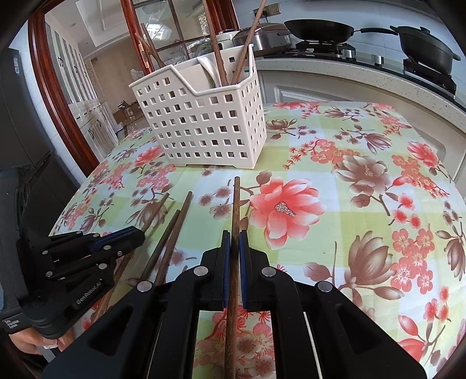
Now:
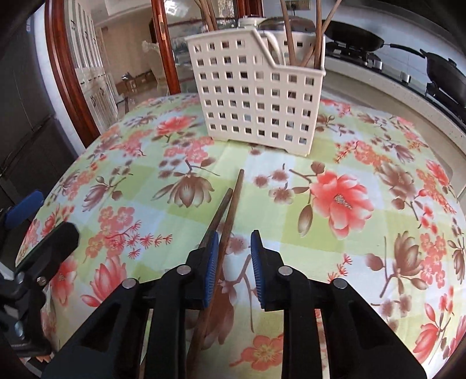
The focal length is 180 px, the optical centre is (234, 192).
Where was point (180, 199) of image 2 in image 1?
[143, 222]
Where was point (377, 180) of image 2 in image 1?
[335, 179]
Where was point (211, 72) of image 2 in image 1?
[155, 110]
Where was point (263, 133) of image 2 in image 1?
[209, 154]
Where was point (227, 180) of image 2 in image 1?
[178, 202]
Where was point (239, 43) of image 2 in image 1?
[166, 80]
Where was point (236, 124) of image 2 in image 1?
[186, 150]
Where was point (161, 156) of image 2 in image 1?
[134, 187]
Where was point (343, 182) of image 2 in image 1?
[289, 188]
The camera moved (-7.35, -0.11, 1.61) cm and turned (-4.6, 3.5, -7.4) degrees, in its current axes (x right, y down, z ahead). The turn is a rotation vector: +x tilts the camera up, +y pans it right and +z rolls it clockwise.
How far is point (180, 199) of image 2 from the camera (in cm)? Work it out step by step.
In image 1: (143, 222)
Lens distortion: too large to triangulate
Depth ≈ 18.3 cm
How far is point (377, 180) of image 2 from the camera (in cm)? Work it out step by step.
In image 1: (335, 179)
Lens distortion: too large to triangulate
Depth ≈ 17.3 cm
